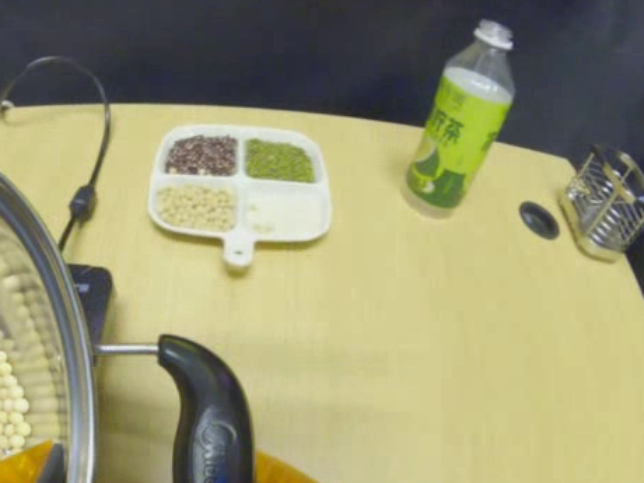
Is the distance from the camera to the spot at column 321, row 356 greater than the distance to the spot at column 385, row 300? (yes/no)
no
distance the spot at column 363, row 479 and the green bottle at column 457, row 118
28.8 centimetres
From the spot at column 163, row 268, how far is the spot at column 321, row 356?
13.0 centimetres
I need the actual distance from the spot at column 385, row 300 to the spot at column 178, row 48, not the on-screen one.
41.8 centimetres
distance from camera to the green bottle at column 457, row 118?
33.6 centimetres
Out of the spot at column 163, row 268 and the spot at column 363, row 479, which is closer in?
the spot at column 363, row 479
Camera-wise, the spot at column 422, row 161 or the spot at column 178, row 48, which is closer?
the spot at column 422, row 161
